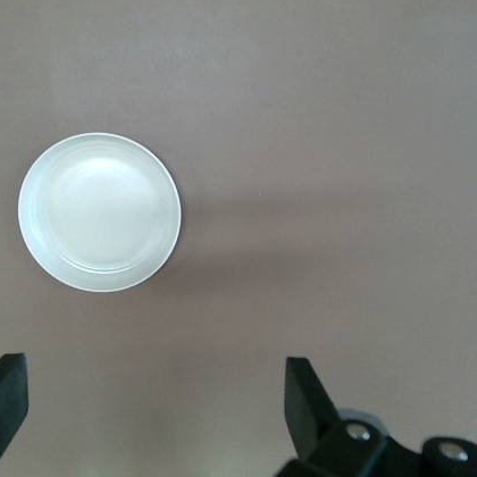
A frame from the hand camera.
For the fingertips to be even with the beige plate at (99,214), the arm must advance 39.5 cm.
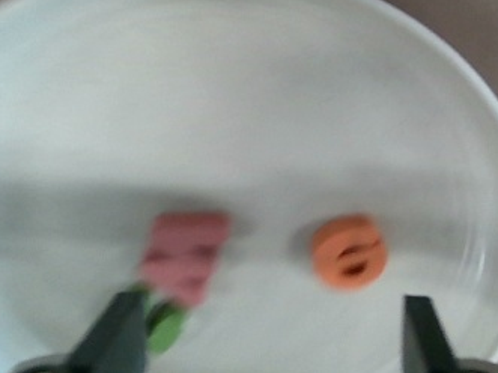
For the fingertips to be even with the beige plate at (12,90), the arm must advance 0.9 cm.
